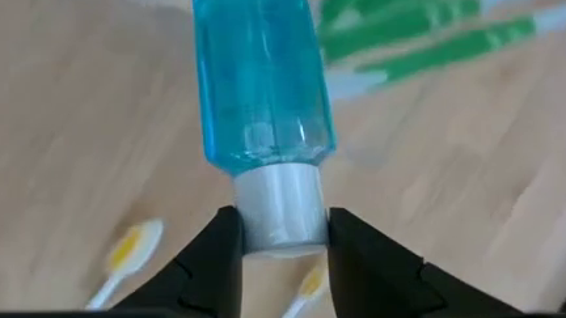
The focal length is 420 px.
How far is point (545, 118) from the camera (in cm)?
29.3
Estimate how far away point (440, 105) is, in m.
0.260
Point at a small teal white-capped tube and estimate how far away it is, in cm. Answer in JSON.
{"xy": [267, 122], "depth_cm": 10.0}
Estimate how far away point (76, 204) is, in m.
0.197
